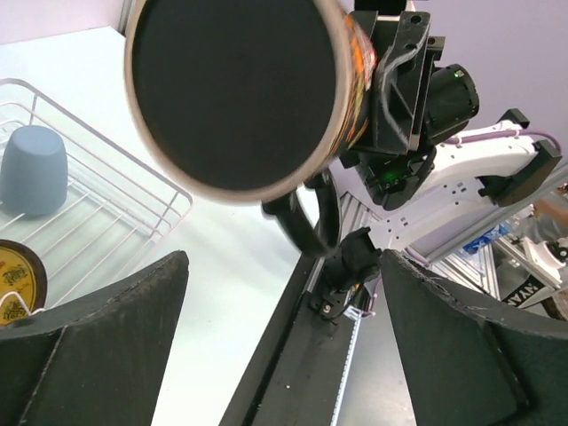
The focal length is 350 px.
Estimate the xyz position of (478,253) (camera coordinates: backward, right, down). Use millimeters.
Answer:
(-1188, 661, 130)

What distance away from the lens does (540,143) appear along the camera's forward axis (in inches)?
17.84

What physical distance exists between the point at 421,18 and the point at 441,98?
0.087 metres

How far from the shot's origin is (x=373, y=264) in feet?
2.057

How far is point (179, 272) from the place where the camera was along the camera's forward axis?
0.451 ft

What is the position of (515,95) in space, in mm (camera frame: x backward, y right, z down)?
(-711, 472, -249)

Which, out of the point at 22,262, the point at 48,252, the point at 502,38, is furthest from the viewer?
the point at 502,38

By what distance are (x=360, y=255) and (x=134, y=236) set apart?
38.9 cm

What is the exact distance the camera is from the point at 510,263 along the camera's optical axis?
136.7cm

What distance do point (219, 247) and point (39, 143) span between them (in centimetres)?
31.4

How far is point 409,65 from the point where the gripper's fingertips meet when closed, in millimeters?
182

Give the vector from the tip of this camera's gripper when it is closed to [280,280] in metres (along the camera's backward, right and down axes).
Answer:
(-0.514, -0.012, 0.105)

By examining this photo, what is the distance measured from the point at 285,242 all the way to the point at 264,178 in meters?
0.587

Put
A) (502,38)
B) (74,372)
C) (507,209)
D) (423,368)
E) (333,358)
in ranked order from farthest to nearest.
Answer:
(507,209)
(502,38)
(333,358)
(423,368)
(74,372)

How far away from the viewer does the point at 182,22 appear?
139 millimetres

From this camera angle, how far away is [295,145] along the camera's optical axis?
0.462 ft

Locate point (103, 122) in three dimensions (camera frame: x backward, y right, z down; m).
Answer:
(-0.661, -0.353, -0.178)

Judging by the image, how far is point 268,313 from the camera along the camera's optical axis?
0.605 metres

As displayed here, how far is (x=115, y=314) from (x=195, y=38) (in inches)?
4.35

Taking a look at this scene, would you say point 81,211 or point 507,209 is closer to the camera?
point 81,211

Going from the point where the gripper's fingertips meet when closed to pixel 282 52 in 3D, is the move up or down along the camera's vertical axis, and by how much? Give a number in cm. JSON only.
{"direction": "up", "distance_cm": 8.0}

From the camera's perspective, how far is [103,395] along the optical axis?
8.2 cm

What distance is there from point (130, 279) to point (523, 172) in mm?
539

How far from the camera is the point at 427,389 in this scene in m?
0.099

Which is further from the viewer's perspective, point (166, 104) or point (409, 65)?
point (409, 65)

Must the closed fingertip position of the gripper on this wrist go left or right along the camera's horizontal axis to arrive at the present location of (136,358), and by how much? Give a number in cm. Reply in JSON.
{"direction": "left", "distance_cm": 4.1}

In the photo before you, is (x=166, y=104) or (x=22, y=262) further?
(x=22, y=262)
